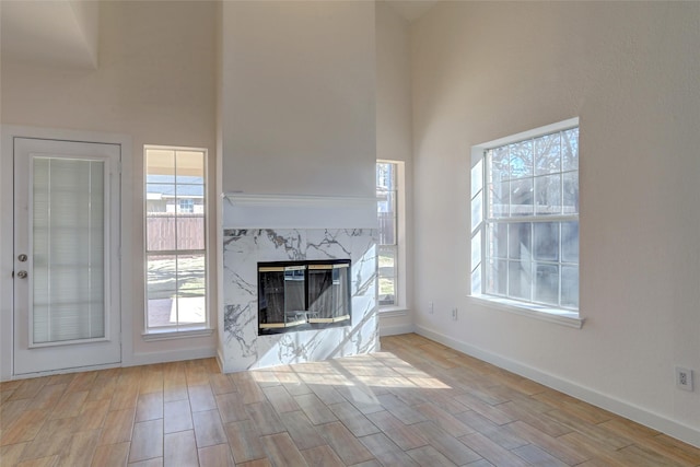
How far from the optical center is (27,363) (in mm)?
3613

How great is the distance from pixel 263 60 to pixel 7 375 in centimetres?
352

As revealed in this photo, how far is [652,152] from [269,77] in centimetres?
303

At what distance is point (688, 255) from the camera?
96.1 inches

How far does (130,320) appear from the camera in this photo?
393 cm

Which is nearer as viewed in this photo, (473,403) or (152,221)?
(473,403)

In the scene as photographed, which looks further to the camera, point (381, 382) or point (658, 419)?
point (381, 382)

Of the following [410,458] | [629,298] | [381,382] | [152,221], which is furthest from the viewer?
[152,221]

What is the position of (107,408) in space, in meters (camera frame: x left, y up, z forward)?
(1.76, -1.27, 3.01)

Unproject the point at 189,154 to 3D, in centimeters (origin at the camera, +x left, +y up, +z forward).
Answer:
(164, 80, 423)

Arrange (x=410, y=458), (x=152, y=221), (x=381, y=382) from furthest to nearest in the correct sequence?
1. (x=152, y=221)
2. (x=381, y=382)
3. (x=410, y=458)

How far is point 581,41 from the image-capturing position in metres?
3.03

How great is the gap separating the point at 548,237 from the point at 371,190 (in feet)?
5.58

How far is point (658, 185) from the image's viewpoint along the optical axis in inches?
102

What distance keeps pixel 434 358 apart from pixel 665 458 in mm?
1994

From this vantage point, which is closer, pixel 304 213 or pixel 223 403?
pixel 223 403

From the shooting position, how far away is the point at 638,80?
268 cm

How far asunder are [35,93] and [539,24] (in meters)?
4.31

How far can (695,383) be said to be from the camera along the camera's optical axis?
2408mm

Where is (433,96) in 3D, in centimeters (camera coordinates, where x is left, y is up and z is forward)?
(-93, 153, 463)

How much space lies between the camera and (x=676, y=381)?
8.20ft

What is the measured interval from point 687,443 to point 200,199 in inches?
167

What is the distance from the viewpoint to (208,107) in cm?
416
